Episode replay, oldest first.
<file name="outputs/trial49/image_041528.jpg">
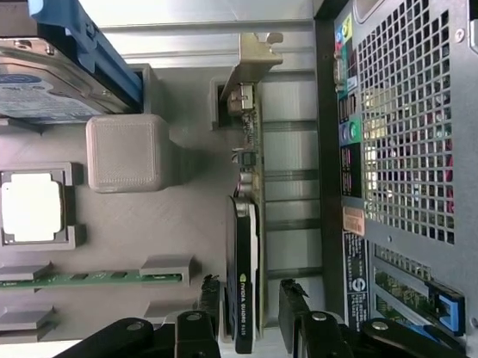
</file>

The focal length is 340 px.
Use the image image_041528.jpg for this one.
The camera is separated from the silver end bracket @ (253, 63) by 14.8 cm.
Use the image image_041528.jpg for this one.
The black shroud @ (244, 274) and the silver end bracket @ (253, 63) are 11.2 cm apart.
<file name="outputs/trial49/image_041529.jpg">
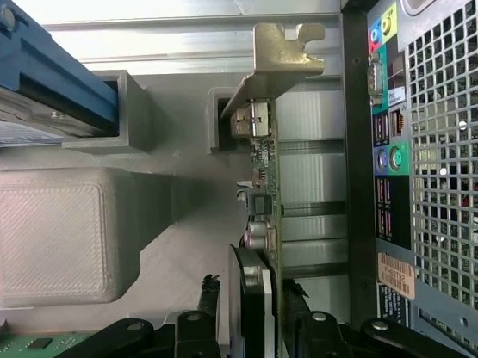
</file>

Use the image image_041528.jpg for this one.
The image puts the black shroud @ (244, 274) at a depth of 19.0 cm.
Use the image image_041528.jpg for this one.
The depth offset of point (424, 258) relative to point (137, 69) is -7.2 cm.
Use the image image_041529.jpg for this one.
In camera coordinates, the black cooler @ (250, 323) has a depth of 13.0 cm.
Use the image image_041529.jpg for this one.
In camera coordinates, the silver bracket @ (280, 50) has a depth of 8.8 cm.
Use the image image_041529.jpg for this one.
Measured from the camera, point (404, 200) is 16.7 cm away.
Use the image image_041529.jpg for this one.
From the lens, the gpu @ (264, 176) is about 14.7 cm away.
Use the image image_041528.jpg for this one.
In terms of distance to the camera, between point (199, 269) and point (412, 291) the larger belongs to point (199, 269).
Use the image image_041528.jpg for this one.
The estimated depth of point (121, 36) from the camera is 26.8 cm.
